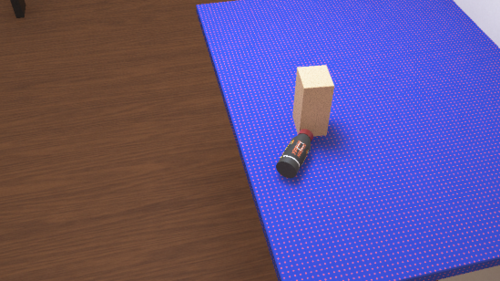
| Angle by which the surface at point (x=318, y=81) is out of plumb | 90 degrees |
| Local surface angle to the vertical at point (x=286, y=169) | 0 degrees |
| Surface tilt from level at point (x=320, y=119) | 90 degrees |
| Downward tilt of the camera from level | 46 degrees |
